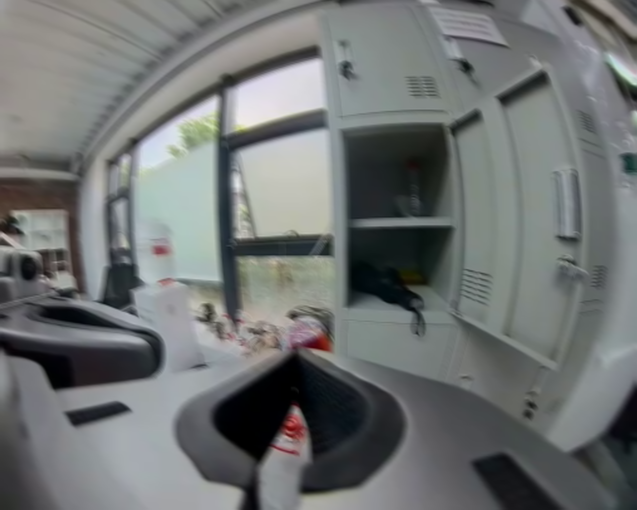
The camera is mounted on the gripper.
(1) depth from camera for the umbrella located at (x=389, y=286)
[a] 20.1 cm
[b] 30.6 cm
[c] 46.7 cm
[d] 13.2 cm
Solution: [c] 46.7 cm
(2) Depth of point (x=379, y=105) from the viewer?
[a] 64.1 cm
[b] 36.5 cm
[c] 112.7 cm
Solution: [b] 36.5 cm
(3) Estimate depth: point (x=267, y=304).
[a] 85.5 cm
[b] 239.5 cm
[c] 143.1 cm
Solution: [c] 143.1 cm
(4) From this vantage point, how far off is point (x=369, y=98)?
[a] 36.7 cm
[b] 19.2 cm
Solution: [a] 36.7 cm
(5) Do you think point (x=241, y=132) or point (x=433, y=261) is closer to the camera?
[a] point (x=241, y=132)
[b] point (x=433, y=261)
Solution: [b] point (x=433, y=261)
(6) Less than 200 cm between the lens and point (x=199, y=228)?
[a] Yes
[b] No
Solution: [a] Yes
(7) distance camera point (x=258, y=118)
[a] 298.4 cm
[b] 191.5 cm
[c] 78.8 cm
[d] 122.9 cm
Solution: [d] 122.9 cm
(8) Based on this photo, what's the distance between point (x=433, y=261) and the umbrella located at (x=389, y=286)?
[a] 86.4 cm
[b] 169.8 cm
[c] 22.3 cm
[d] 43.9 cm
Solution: [c] 22.3 cm
